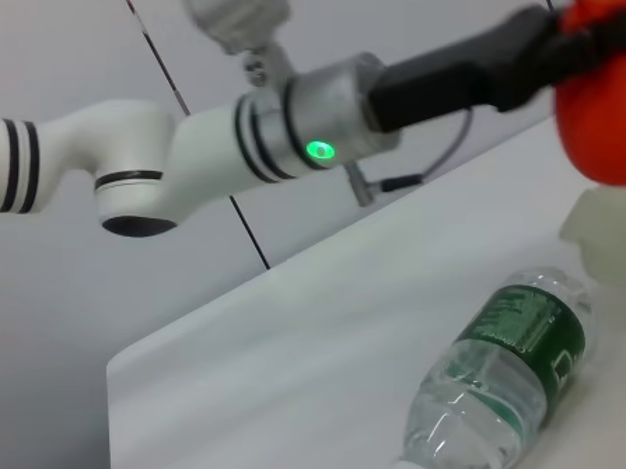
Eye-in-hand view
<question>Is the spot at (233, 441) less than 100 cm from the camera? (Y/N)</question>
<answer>Y</answer>
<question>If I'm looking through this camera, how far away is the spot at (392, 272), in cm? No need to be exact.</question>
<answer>75 cm</answer>
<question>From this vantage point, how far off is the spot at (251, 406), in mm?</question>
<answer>630 mm</answer>
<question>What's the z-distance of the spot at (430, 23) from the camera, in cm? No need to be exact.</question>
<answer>92 cm</answer>
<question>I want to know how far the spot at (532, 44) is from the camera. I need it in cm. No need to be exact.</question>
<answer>42 cm</answer>
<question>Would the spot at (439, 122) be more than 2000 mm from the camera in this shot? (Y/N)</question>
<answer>N</answer>
